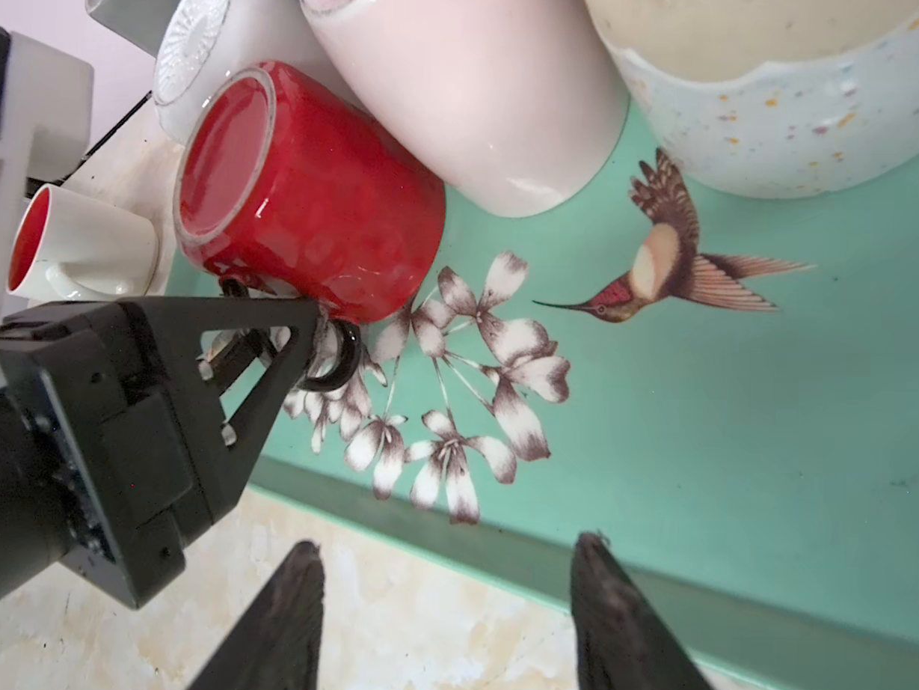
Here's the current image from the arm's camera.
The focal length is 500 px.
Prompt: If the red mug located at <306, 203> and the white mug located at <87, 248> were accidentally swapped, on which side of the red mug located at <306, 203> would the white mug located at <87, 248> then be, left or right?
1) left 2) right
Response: 2

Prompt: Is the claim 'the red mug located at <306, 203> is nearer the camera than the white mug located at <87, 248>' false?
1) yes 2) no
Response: 2

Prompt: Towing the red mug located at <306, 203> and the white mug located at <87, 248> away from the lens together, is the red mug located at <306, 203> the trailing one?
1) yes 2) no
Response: 1

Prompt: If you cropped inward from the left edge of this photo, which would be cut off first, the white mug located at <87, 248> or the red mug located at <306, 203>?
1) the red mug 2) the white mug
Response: 2

